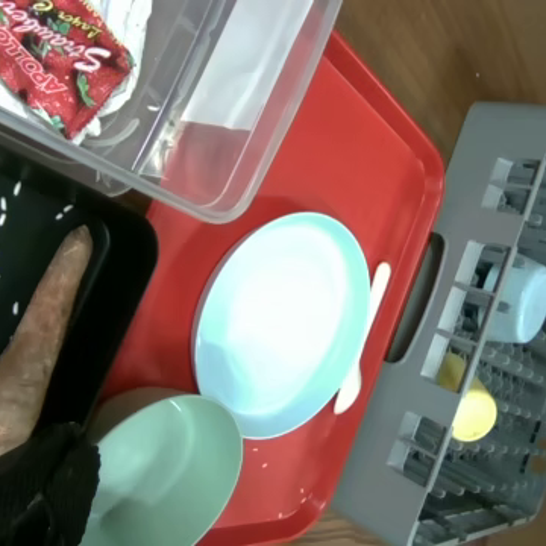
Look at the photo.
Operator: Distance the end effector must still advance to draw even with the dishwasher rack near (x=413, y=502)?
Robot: 25.4 cm.
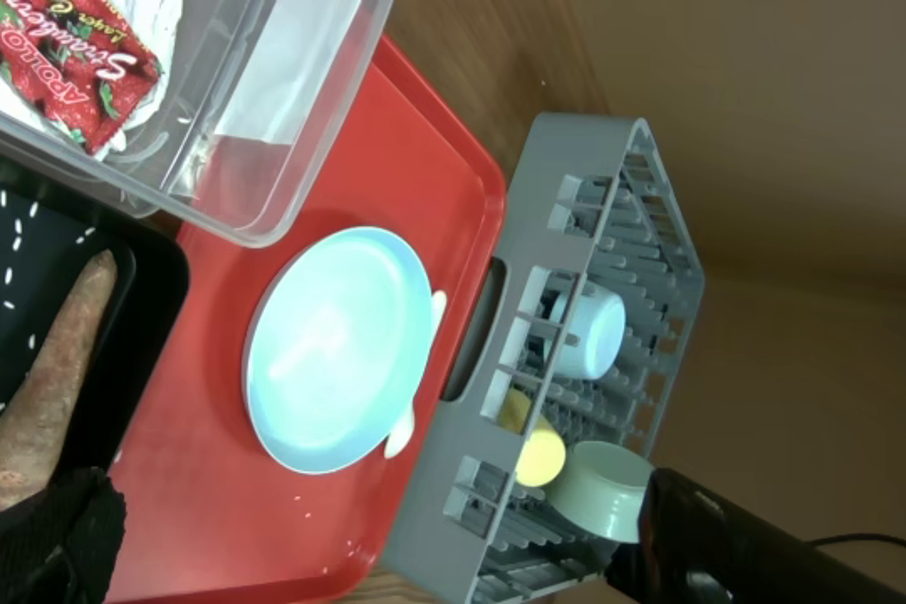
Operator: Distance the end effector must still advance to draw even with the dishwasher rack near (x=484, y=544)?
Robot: 25.7 cm.
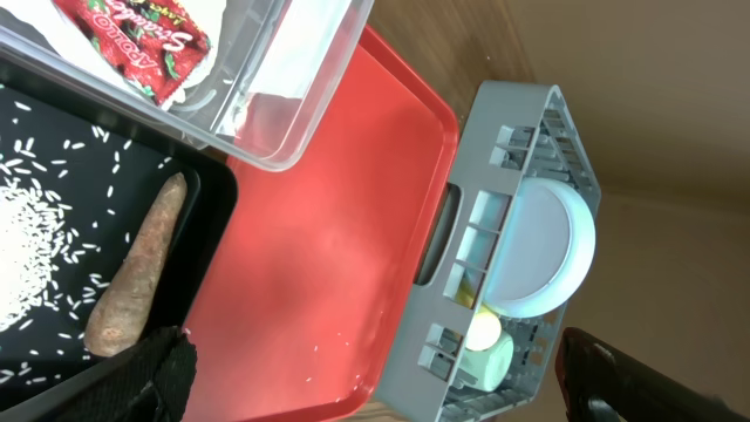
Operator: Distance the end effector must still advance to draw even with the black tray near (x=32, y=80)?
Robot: 13.5 cm.
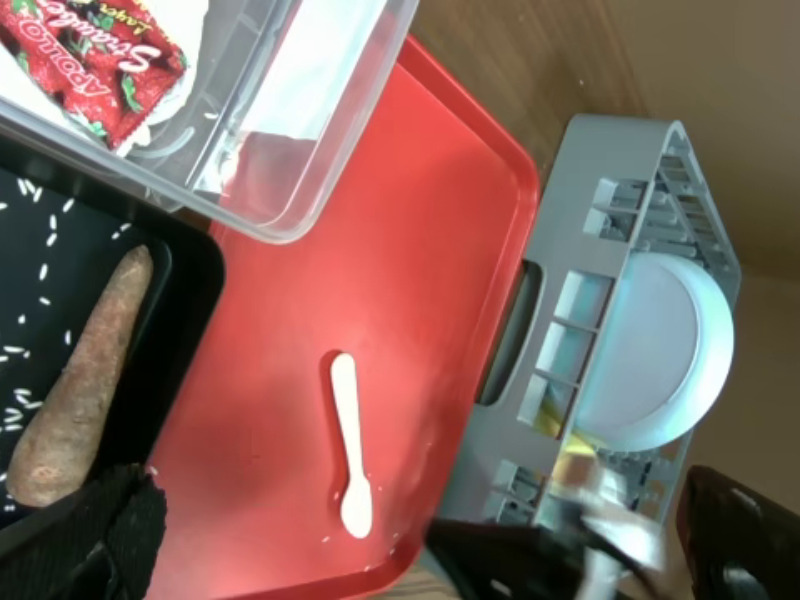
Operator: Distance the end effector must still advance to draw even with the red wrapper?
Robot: 16.6 cm.
